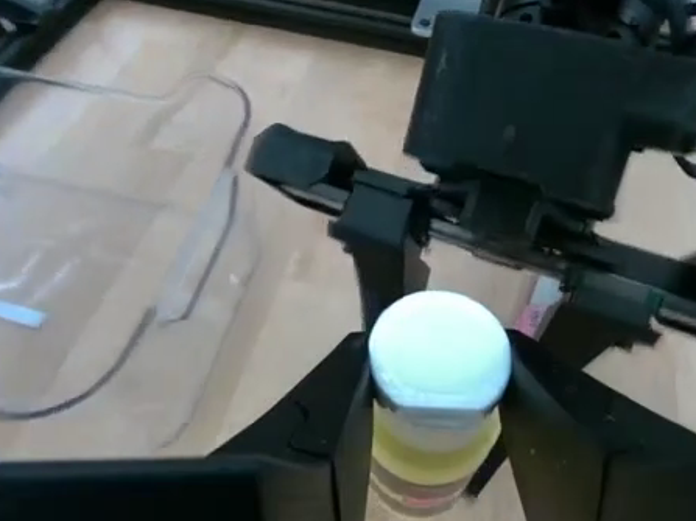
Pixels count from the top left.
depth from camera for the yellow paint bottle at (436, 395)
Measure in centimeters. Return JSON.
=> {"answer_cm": 9}
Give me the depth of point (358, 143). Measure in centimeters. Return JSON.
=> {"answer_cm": 37}
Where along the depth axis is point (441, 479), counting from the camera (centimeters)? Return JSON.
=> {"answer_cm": 10}
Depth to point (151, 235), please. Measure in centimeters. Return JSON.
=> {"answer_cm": 33}
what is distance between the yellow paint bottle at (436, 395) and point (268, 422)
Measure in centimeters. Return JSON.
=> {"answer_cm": 3}
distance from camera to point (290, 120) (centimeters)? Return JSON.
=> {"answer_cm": 39}
